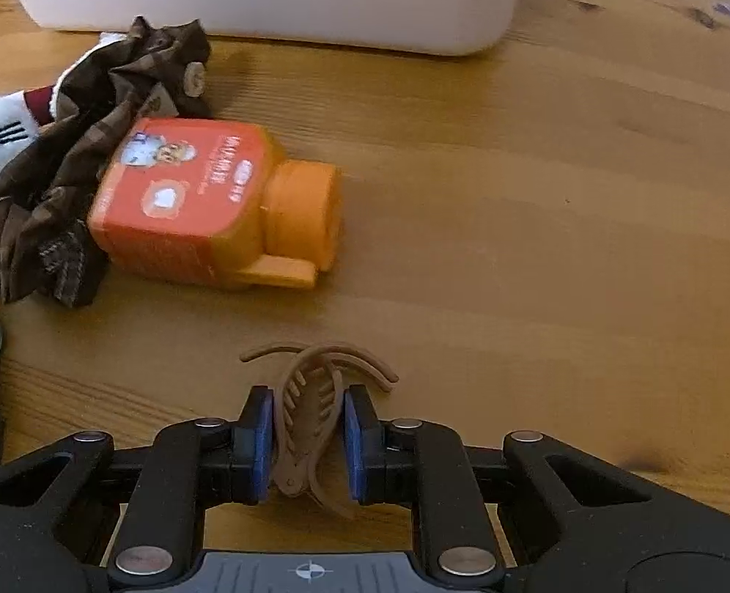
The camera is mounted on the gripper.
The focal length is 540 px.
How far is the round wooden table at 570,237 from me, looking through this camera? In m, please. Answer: roughly 0.192 m
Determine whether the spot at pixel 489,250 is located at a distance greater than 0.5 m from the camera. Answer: no
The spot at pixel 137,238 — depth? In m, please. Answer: roughly 0.161 m
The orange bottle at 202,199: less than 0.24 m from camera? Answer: yes
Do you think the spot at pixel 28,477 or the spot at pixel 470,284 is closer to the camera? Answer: the spot at pixel 28,477
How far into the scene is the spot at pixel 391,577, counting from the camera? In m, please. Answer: roughly 0.058 m
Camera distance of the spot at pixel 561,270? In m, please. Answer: roughly 0.187 m
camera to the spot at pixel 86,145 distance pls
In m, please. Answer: roughly 0.163 m
